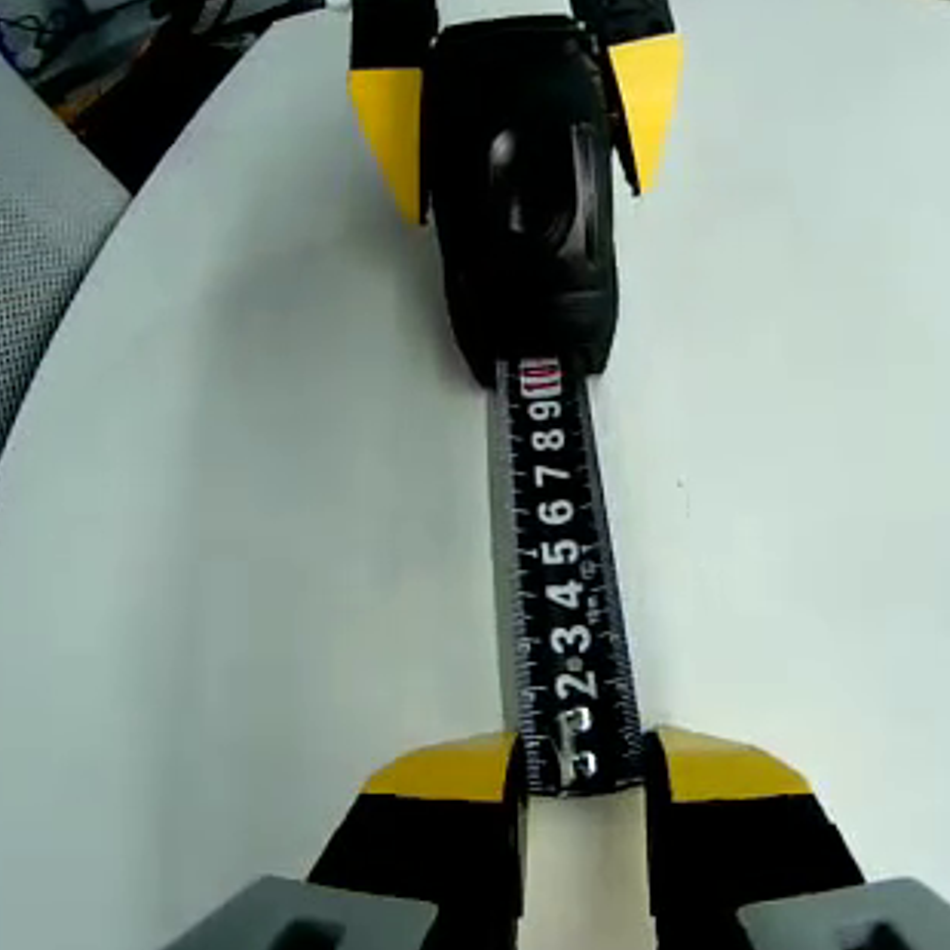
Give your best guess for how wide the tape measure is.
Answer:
0.9 inches
